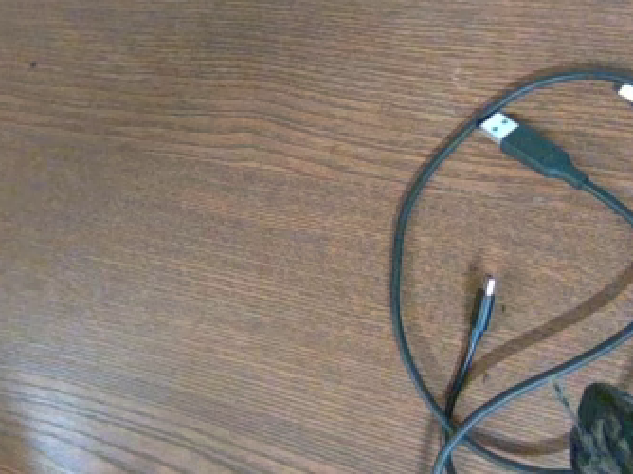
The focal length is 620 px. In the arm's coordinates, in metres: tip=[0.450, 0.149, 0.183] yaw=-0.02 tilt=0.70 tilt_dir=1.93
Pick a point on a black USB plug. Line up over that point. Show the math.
Black USB plug: at (527, 146)
Spot straight below the gripper: (416, 351)
Gap right in the picture ≈ 0.052 m
Gap up in the picture ≈ 0.087 m
Picture right, in the arm's axes = (cos(yaw), sin(yaw)) = (cos(-0.02), sin(-0.02)) = (1.000, -0.020)
Picture up, in the arm's axes = (-sin(yaw), cos(yaw)) = (0.020, 1.000)
Move = gap right * picture right + gap up * picture up = 0.052 * (1.000, -0.020) + 0.087 * (0.020, 1.000) = (0.054, 0.086) m
New position = tip + move = (0.450, 0.149) + (0.054, 0.086) = (0.504, 0.235) m
Length of the move = sqrt(0.054^2 + 0.086^2) = 0.102 m
Lined up to begin with (within 0.02 m)? 0.102 >= 0.02, so no
